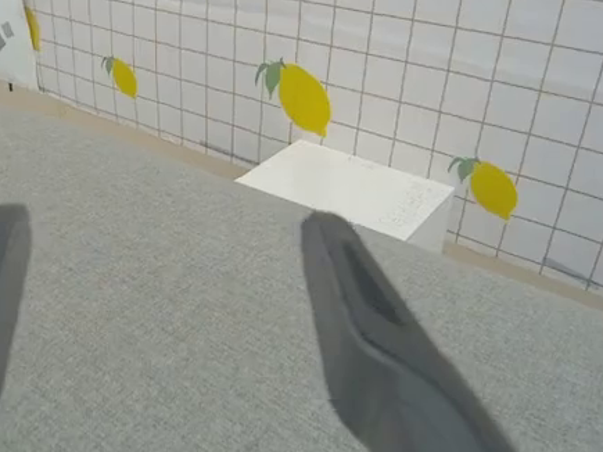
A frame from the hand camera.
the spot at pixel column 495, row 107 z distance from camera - 0.831 m
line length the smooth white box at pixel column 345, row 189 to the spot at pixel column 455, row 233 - 0.154 m
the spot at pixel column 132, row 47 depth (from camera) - 1.075 m
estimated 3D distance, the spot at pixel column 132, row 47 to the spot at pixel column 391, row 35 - 0.442 m
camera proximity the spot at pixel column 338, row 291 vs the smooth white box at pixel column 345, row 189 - the spot at pixel column 338, row 291
